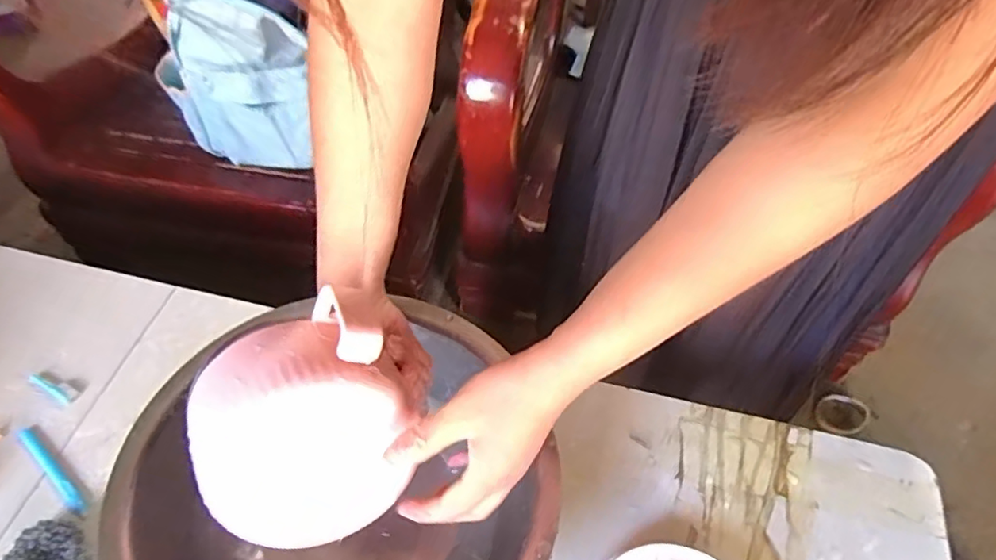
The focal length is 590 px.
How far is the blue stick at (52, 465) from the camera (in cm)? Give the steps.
Endpoints: (23, 427), (84, 514)
True span ≈ 9.8 cm
Span in the image = √((84 - 23)² + (514 - 427)²) = 106 px
Depth = focal length × true span / span in the image = 590 × 9.8 / 106 = 54.5 cm
